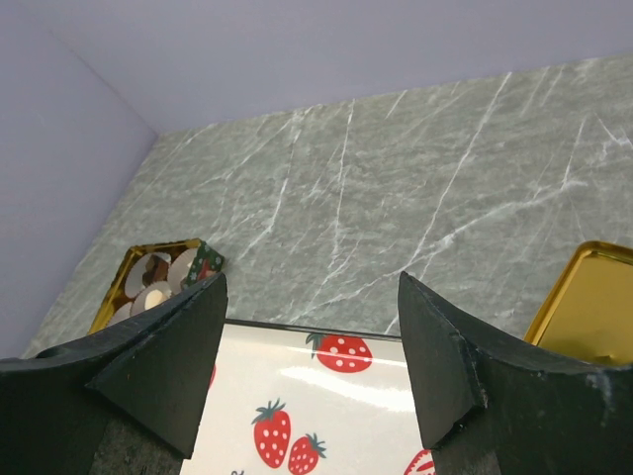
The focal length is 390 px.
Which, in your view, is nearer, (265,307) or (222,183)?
(265,307)

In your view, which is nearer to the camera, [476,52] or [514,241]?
[514,241]

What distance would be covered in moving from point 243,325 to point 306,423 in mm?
147

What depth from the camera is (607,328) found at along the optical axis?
32.1cm

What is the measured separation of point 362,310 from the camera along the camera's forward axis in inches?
17.31

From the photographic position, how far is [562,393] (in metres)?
0.047

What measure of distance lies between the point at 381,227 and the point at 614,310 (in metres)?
0.251

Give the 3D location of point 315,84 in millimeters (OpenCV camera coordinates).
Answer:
(-16, -259, 665)

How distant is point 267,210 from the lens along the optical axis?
0.607 meters

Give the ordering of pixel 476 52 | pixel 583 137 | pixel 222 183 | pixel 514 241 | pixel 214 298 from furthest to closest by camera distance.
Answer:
1. pixel 222 183
2. pixel 476 52
3. pixel 583 137
4. pixel 514 241
5. pixel 214 298

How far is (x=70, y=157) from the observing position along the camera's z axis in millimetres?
795

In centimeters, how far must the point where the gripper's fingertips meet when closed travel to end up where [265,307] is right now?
37.1

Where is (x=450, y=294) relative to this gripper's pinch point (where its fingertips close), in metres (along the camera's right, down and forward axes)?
(0.136, 0.042, 0.254)

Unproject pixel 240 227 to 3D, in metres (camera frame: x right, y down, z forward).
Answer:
(-0.132, -0.013, 0.616)

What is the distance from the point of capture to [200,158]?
790 millimetres

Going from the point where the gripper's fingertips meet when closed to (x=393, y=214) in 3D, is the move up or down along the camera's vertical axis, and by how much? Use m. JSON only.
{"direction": "up", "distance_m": 0.045}

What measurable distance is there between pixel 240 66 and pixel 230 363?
0.503m

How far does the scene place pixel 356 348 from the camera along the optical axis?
409 mm

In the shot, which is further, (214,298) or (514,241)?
(514,241)

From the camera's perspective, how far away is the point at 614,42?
460 millimetres

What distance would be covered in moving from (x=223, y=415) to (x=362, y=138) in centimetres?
42.4

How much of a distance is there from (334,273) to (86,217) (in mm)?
627

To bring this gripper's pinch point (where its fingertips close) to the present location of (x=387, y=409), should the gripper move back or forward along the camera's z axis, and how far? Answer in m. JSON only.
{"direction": "forward", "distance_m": 0.218}

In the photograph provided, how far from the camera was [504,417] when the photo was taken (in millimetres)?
62

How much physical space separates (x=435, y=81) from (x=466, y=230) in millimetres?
270

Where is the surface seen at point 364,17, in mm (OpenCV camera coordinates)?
(56, -303, 536)

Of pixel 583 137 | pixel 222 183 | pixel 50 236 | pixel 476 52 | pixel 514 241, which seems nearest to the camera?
pixel 514 241
